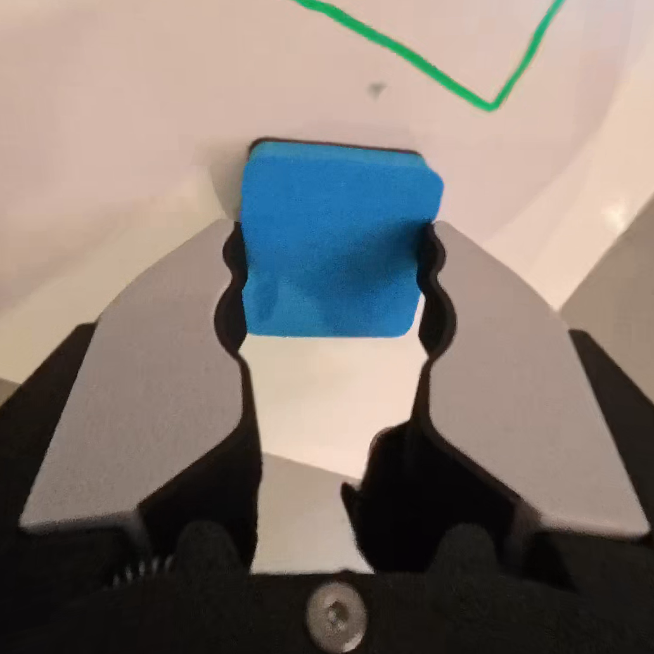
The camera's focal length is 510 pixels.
Which is further off, the spot at pixel <310, 250> or the spot at pixel <421, 608>?
The spot at pixel <310, 250>.

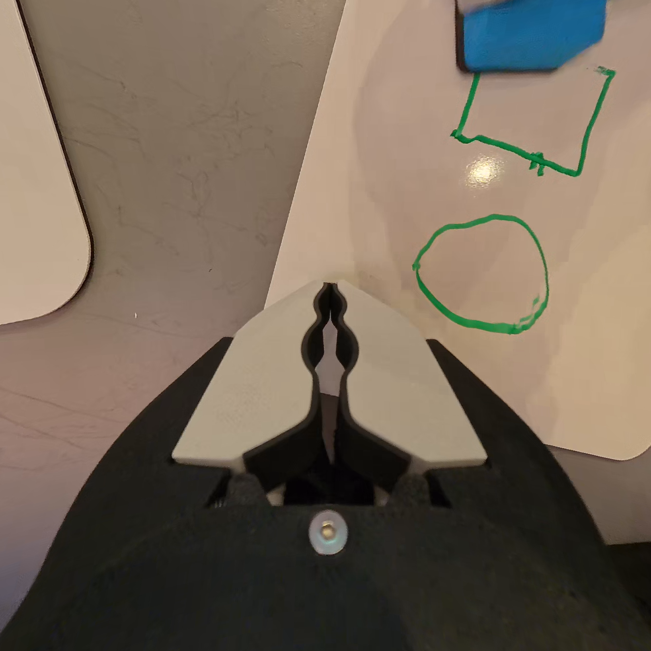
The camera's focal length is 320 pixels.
Which is further off, the spot at pixel <265, 442> or the green circle at <480, 273>?
The green circle at <480, 273>.

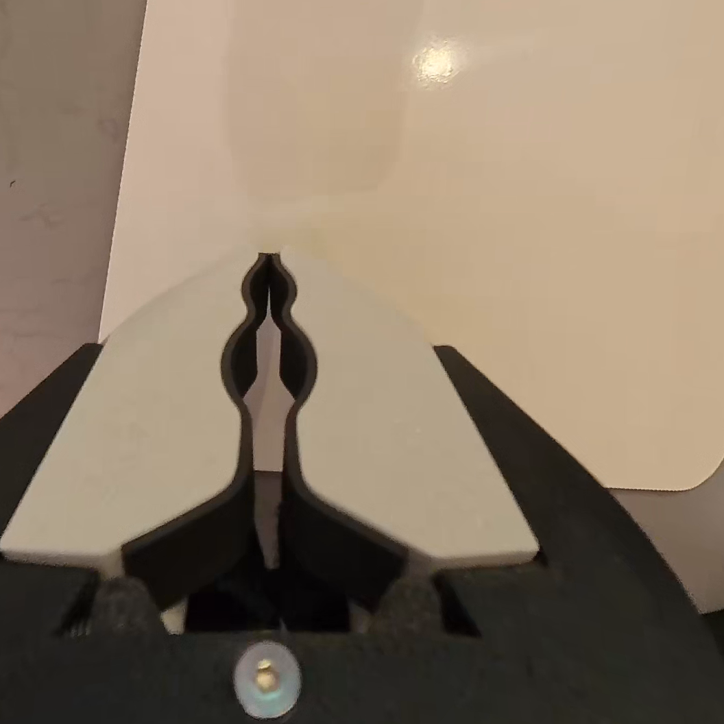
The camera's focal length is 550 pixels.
Which is further off, the spot at pixel <111, 592> or the spot at pixel <698, 453>?
The spot at pixel <698, 453>.

